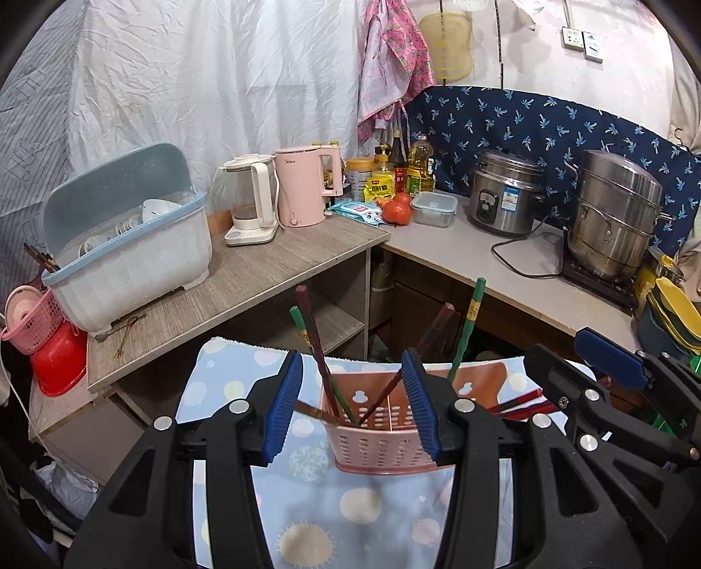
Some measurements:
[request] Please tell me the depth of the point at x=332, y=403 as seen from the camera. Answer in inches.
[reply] 9.8 inches
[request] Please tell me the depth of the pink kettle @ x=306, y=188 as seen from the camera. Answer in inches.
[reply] 28.4 inches
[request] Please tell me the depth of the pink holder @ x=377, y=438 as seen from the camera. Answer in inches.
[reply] 8.1 inches
